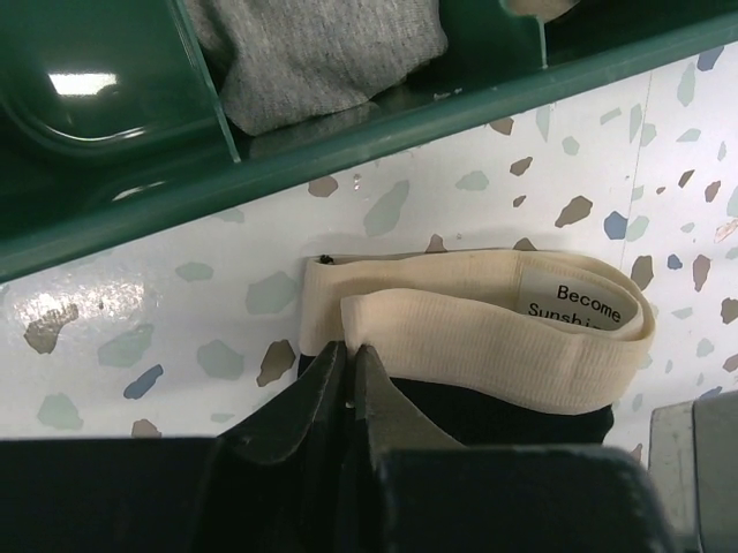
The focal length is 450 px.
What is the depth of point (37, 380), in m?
0.146
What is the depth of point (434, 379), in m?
0.160
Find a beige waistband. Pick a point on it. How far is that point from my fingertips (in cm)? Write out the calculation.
Where the fingertips would meet: at (351, 354), depth ≈ 14.8 cm
Beige waistband: at (542, 331), depth ≈ 14.5 cm
Forward = object depth - fingertip depth = 14.5 - 14.8 = -0.3 cm
Right of the fingertips ≈ 6.2 cm
Down from the fingertips ≈ -0.8 cm
Straight-line distance = √(forward² + right² + down²) = √((-0.3)² + 6.2² + (-0.8)²) = 6.3 cm
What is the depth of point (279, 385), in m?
0.174
